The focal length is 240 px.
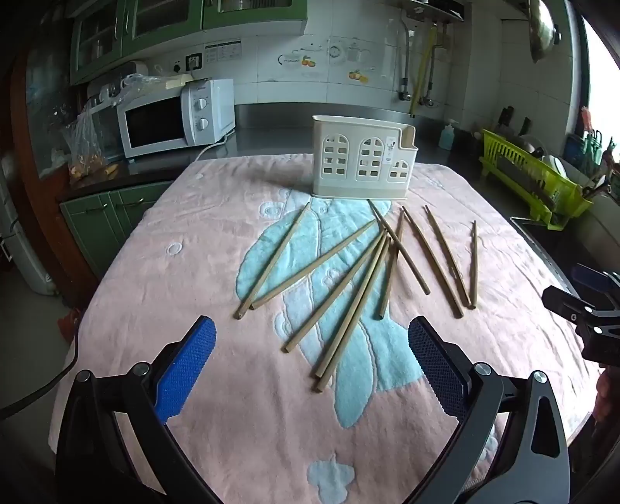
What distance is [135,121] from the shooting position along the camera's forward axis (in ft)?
2.051

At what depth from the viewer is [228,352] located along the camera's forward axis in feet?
0.657

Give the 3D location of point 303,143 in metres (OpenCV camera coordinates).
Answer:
(-0.029, -0.369, 0.766)

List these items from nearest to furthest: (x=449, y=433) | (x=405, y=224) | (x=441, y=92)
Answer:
(x=449, y=433) → (x=405, y=224) → (x=441, y=92)

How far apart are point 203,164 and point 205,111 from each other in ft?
0.863

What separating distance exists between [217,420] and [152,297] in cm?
16.7

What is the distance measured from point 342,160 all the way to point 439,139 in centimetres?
103.3

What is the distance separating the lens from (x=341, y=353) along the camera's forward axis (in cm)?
20.8

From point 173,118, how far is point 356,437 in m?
0.960

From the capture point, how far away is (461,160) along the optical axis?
0.855 meters

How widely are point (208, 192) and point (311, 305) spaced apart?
0.331 meters

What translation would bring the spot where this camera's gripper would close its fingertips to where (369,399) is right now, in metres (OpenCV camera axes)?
(0.050, 0.093, 0.043)

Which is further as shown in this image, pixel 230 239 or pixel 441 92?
pixel 441 92

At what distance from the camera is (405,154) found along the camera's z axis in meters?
0.386

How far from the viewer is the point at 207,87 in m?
0.598

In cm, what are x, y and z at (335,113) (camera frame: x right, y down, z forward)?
(11.0, -65.7, 101.0)

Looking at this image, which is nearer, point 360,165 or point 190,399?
point 190,399

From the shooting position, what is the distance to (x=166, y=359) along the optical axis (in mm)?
69

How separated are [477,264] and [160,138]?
3.326 feet

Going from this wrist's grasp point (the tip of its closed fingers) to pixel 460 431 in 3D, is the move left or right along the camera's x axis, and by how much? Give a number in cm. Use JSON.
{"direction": "right", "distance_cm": 3.8}

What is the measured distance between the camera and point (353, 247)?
0.325m

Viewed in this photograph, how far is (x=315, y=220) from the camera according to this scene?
0.373m

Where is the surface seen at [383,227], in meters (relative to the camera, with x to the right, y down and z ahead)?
(0.111, -0.036, 0.363)

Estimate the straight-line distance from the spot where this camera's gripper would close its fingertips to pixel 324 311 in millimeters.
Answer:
115

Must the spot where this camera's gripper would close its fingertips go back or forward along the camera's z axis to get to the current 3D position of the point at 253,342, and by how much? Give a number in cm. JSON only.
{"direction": "forward", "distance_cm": 8.1}

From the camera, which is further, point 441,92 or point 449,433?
point 441,92

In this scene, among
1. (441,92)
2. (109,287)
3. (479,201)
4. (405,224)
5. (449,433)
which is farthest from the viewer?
(441,92)
